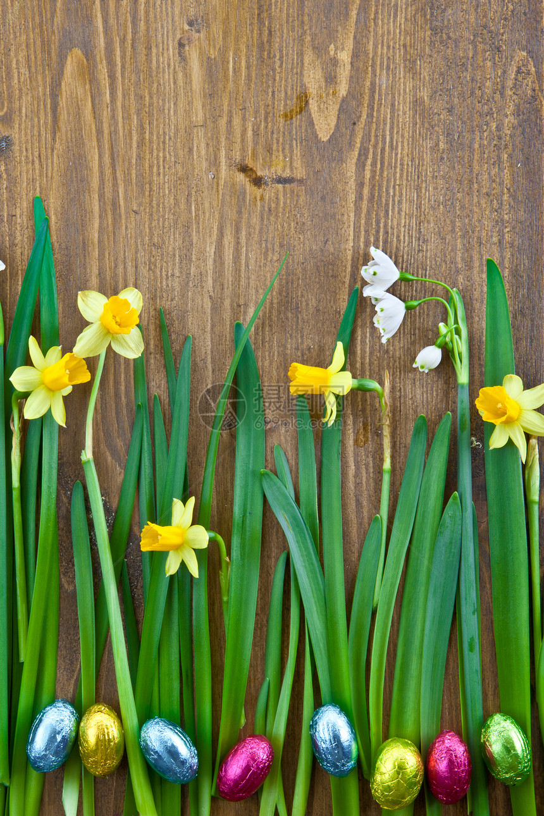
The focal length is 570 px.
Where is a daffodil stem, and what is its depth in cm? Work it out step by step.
Location: (19, 531)
Opposite edges: (14, 393), (21, 660)
Size in the image = sqrt((21 - 14)^2 + (660 - 393)^2) = 267 px
Actual size ≈ 12.3 cm
Depth = focal length * actual size / size in the image = 570 * 12.3 / 267 = 26.3 cm
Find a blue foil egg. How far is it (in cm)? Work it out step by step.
Location: (333, 740)
Opposite edges: (324, 706), (343, 775)
Size in the image = sqrt((343 - 324)^2 + (775 - 706)^2) = 72 px
Actual size ≈ 3.0 cm
Depth = focal length * actual size / size in the image = 570 * 3.0 / 72 = 23.8 cm
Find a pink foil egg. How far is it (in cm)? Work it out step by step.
Location: (448, 768)
Opposite edges: (447, 731), (450, 804)
Size in the image = sqrt((450 - 447)^2 + (804 - 731)^2) = 73 px
Actual size ≈ 3.0 cm
Depth = focal length * actual size / size in the image = 570 * 3.0 / 73 = 23.4 cm
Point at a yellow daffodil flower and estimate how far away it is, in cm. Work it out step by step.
Location: (49, 380)
Opposite edges: (30, 419), (59, 346)
Size in the image = sqrt((59 - 30)^2 + (419 - 346)^2) = 79 px
Actual size ≈ 3.5 cm
Depth = focal length * actual size / size in the image = 570 * 3.5 / 79 = 25.3 cm
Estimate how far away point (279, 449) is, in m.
0.27
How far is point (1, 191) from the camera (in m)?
0.28
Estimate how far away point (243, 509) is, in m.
0.26
